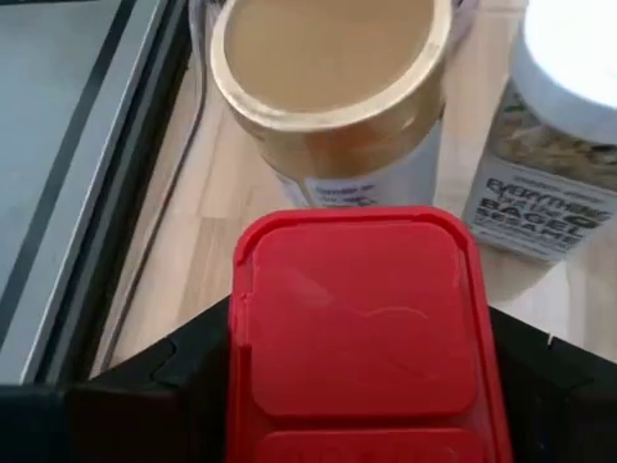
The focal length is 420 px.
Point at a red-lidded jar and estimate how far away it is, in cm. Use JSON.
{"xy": [357, 322], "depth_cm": 6.9}
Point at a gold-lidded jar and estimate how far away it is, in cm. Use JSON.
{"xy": [325, 64], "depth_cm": 9.0}
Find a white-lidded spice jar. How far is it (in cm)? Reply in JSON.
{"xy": [615, 77], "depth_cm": 7.8}
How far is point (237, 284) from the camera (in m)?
0.07
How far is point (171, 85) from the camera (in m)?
0.25
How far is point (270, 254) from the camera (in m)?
0.07
